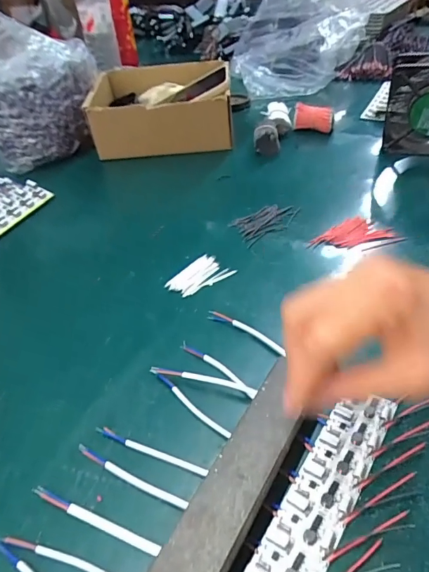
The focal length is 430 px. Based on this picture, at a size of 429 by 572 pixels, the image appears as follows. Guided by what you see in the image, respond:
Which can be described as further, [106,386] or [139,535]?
[106,386]

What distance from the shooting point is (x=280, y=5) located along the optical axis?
3.110 ft

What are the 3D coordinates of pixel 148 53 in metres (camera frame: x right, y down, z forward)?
(-0.182, -0.635, 1.177)

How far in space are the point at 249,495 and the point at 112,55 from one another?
945 millimetres

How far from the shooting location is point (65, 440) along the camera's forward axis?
12.54 inches

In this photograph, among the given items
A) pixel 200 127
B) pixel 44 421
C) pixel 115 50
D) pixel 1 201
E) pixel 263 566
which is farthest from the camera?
pixel 115 50

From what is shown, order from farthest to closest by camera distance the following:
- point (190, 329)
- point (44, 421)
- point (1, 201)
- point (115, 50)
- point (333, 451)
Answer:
point (115, 50)
point (1, 201)
point (190, 329)
point (44, 421)
point (333, 451)

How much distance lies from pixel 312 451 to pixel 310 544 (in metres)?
0.059

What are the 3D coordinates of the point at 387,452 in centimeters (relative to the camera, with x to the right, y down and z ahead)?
(11.5, 11.1, 28.7)

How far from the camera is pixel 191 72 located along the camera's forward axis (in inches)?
29.29

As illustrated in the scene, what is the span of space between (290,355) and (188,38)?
112.1 cm

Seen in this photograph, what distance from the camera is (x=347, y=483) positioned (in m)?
0.274

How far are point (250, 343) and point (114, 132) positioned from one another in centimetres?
43.4

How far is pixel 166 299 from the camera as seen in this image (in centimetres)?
43.1

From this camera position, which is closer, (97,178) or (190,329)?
(190,329)

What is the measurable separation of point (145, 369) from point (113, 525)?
0.398 feet

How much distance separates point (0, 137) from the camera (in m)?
0.633

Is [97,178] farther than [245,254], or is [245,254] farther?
[97,178]

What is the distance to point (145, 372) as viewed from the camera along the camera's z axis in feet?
1.183

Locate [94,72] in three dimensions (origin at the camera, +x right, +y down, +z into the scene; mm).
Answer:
(-191, -339, 684)

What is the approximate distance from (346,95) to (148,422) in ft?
2.583

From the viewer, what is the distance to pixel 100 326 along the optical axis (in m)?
0.418

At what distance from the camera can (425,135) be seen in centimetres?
59.3
